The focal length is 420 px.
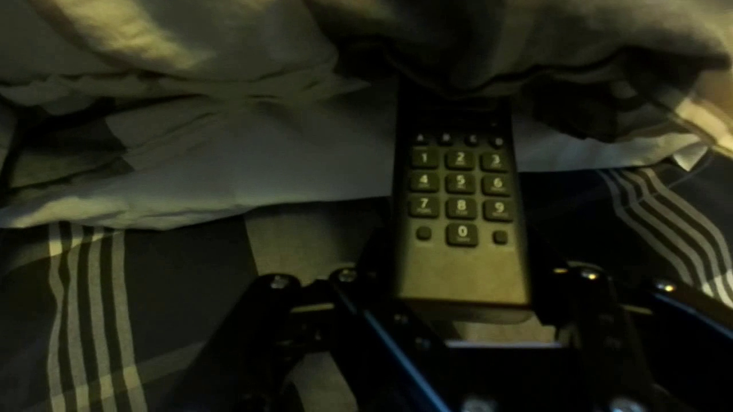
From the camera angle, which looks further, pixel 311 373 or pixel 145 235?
pixel 145 235

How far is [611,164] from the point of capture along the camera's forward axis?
26.9 cm

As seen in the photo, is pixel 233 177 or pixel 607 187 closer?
pixel 233 177

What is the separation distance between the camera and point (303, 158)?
22.6 cm

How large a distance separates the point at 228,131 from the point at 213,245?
2.38 inches

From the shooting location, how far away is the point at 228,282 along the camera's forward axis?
8.44 inches

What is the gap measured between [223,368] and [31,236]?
197 millimetres

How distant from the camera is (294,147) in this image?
223 millimetres

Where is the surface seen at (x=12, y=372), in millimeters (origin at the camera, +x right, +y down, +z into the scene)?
(-160, 74, 189)

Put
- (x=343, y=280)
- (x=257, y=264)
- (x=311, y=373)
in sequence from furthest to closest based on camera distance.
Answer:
(x=257, y=264) → (x=311, y=373) → (x=343, y=280)

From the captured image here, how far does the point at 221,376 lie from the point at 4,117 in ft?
0.571

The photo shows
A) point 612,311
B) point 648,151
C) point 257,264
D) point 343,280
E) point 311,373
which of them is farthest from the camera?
point 648,151

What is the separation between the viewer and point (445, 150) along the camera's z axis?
0.150 m

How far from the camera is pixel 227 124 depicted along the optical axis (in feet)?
0.693

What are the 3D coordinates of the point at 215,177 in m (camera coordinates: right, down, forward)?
(-0.081, -0.016, 0.221)

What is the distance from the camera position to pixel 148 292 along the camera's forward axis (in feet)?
0.683

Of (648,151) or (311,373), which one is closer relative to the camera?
(311,373)

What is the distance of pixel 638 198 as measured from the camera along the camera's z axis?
10.43 inches

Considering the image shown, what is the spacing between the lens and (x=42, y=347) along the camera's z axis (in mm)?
194

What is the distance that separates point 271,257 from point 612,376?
6.89 inches

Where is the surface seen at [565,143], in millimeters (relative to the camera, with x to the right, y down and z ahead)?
(115, -38, 248)

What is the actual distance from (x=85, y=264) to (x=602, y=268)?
0.914 ft

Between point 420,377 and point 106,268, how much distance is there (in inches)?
7.74
